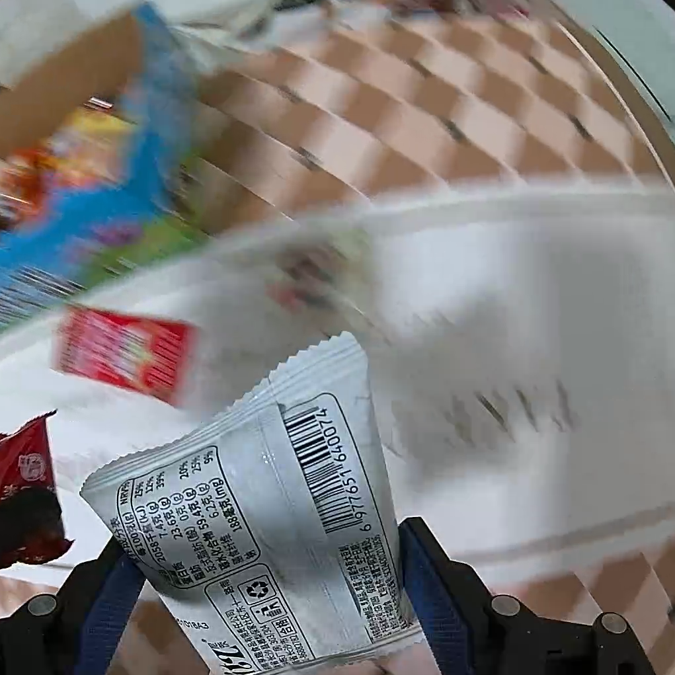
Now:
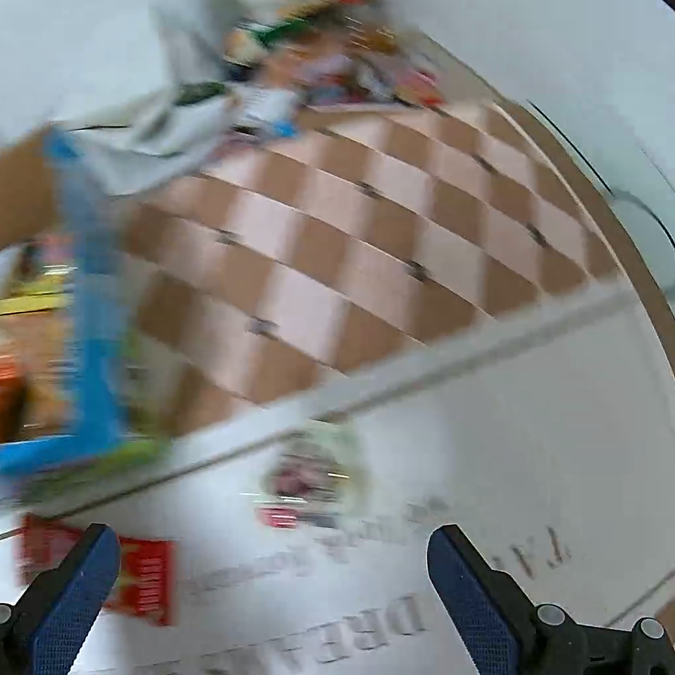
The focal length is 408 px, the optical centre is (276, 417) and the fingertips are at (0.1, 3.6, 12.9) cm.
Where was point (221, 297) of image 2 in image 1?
[275, 135]
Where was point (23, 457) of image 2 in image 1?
[74, 210]
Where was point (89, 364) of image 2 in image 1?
[145, 147]
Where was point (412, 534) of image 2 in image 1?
[414, 344]
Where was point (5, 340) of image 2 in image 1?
[82, 160]
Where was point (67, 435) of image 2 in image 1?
[112, 187]
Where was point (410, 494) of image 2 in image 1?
[416, 308]
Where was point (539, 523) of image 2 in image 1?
[548, 375]
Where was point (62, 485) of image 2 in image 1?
[109, 268]
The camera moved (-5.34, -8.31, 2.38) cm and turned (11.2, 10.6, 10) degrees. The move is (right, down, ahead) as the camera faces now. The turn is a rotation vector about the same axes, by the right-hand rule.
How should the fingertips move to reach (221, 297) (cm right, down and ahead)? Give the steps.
Match in image 1: (275, 135)
Lens distortion: too large to triangulate
Depth ≈ 30.2 cm
Right of the camera ≈ -4.2 cm
Down from the camera ≈ -9.2 cm
Offset = (right, down, depth) - fingertips = (-4.2, -9.2, 30.2) - (0.1, 3.6, 12.9) = (-4.3, -12.8, 17.3) cm
Would the fingertips close on that exact spot? no
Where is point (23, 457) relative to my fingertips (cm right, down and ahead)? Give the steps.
Match in image 1: (74, 210)
Lens distortion: too large to triangulate
Depth ≈ 17.2 cm
Right of the camera ≈ -12.4 cm
Down from the camera ≈ 2.0 cm
Offset = (right, down, depth) - fingertips = (-12.4, 2.0, 17.2) - (0.1, 3.6, 12.9) = (-12.5, -1.6, 4.3) cm
Would the fingertips close on that exact spot? no
